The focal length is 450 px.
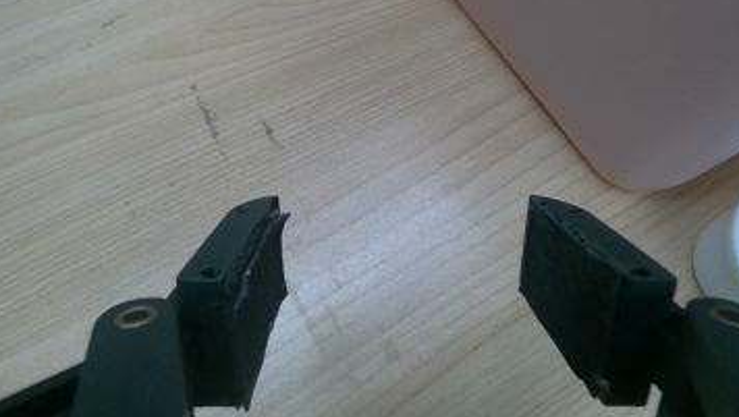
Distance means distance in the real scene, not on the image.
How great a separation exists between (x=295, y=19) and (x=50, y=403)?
186mm

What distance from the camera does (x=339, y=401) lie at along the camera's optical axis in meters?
0.15

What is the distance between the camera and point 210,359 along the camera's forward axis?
0.07 meters

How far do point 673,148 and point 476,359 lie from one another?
0.318 ft

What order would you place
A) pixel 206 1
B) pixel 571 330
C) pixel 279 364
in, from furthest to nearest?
pixel 206 1, pixel 279 364, pixel 571 330

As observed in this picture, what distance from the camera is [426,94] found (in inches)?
7.60

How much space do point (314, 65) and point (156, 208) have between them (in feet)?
0.30

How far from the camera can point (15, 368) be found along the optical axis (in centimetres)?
15.5

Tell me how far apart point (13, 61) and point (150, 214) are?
0.348 ft

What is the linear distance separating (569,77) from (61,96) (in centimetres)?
21.1

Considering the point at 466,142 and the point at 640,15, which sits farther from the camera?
the point at 466,142

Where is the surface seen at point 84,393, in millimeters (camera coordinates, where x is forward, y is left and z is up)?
(53, 35, -22)

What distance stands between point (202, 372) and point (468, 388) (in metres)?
0.11

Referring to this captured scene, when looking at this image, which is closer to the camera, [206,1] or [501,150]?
[501,150]

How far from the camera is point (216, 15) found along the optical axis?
0.677ft

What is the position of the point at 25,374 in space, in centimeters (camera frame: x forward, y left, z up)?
(15.4, 12.1, -5.9)

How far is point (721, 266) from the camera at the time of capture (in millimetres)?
150

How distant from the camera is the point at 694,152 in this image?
0.15m

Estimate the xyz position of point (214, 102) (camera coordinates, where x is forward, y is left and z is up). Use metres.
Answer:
(0.191, 0.067, 0.046)

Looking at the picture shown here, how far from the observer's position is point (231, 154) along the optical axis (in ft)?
0.60

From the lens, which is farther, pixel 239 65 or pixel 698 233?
pixel 239 65

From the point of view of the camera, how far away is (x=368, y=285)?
166mm

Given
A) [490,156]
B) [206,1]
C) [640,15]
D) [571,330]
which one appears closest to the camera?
[571,330]
